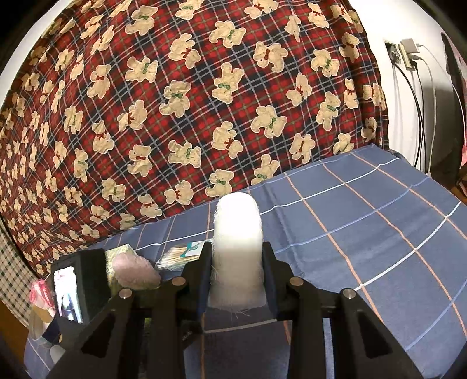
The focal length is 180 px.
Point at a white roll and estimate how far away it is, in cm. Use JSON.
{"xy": [237, 247], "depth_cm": 10.5}
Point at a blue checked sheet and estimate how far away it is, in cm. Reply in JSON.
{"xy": [365, 218], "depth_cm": 20.5}
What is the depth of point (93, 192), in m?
0.349
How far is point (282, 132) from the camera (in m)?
0.347
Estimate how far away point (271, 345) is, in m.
0.126
